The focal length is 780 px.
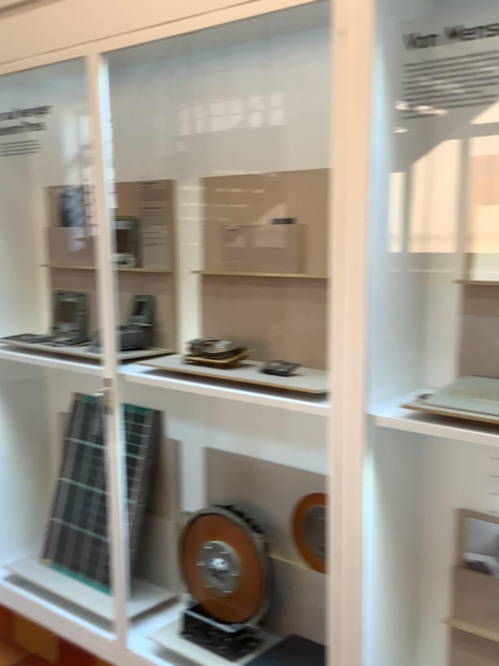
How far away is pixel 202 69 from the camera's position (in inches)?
99.3

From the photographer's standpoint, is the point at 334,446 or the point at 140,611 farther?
the point at 140,611

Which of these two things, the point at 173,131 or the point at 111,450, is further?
the point at 173,131

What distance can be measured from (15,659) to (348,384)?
6.10ft

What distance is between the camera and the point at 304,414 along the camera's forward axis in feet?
7.05

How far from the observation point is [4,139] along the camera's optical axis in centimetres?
314

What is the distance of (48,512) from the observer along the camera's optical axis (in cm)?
316

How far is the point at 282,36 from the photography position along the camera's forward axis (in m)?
2.25

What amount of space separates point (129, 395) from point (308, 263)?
0.76 meters

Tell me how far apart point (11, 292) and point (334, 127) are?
6.17 feet

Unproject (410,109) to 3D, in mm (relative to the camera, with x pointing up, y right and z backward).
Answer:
(587, 425, -2083)

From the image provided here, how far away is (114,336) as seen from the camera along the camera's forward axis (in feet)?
9.27

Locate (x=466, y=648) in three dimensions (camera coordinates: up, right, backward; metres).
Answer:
(-0.87, 0.60, -2.15)

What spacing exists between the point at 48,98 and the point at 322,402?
5.93 feet

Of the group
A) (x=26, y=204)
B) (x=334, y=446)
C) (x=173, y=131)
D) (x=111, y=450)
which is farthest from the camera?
(x=26, y=204)

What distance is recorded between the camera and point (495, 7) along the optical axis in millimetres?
1924

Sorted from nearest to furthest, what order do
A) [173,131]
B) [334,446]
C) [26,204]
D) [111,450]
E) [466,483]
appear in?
[334,446], [466,483], [111,450], [173,131], [26,204]

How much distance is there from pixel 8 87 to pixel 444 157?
1.82 meters

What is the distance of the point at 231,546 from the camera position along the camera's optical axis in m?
2.53

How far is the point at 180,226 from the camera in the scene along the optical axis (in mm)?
2669

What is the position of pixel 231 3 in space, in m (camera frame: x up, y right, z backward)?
(0.82, -0.04, -1.95)

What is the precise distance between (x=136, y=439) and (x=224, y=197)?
958mm

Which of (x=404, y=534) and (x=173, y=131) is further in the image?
(x=173, y=131)
